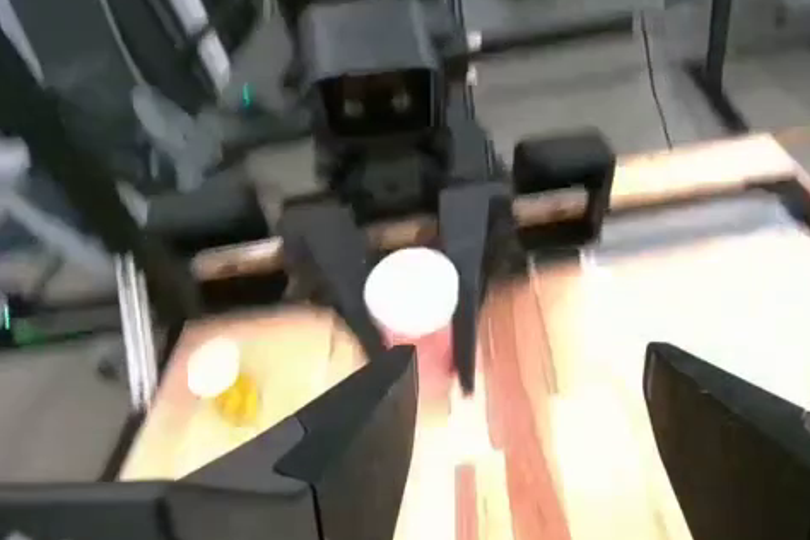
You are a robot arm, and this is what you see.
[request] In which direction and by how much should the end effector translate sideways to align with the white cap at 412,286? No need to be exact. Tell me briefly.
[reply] 31 millimeters left or so.
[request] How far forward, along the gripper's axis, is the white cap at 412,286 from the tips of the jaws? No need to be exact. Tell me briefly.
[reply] Looks like 48 millimeters.
